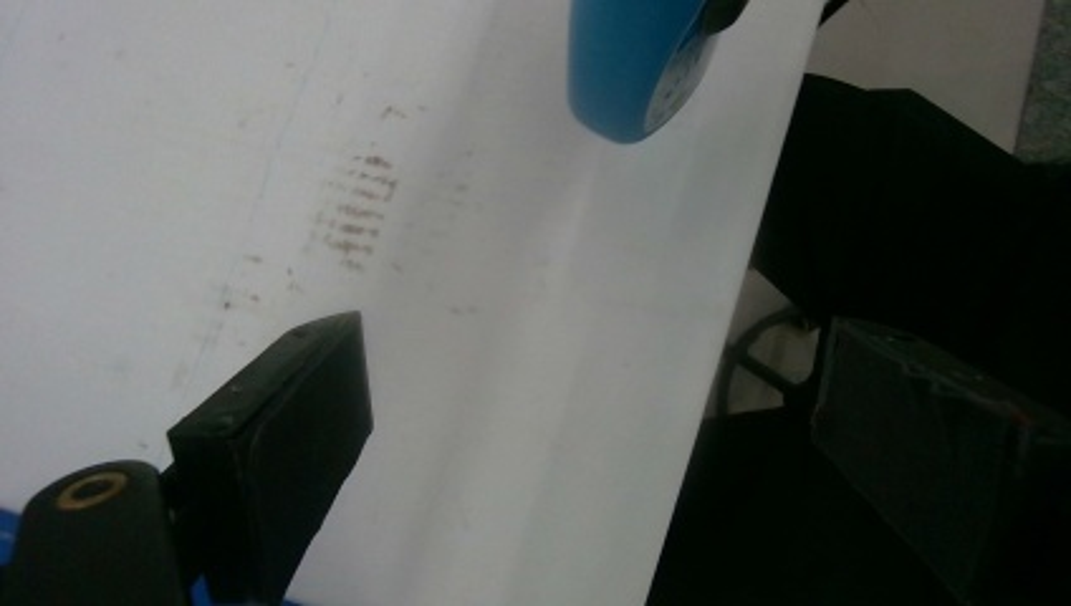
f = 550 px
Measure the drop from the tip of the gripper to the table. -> around 22.2 centimeters
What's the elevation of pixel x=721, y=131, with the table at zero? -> around 0.0 centimeters
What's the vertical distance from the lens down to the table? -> around 33.5 centimeters
